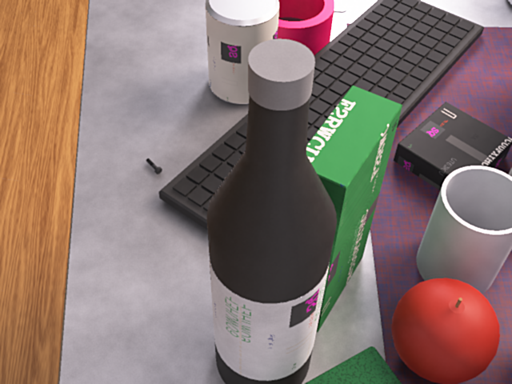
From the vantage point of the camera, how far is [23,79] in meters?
1.71

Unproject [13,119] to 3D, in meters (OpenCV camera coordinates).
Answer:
(-0.605, -0.180, 1.618)

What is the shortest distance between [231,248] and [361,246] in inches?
8.55

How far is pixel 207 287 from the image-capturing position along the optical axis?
563 mm

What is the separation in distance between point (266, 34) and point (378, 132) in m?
0.26

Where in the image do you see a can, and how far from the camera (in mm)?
(236, 42), 643 mm

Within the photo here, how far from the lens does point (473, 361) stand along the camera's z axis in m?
0.46

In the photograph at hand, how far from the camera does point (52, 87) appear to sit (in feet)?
5.56

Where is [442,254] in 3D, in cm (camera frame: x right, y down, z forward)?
(15.2, 5.1, 53.0)

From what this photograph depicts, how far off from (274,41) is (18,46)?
1.68 metres

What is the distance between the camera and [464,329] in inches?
18.17

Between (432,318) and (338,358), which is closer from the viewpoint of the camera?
(432,318)

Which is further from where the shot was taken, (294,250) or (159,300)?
(159,300)

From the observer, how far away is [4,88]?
5.545 ft

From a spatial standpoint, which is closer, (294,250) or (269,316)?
(294,250)

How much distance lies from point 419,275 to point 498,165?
165 millimetres

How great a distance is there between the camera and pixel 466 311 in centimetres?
46.8

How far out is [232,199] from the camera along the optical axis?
350 mm
